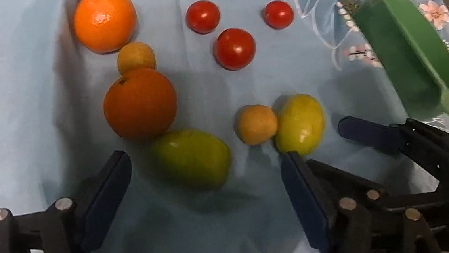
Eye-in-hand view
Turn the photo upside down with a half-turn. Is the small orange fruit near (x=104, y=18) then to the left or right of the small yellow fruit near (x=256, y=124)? right
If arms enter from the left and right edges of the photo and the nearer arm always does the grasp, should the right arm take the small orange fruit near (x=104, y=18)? no
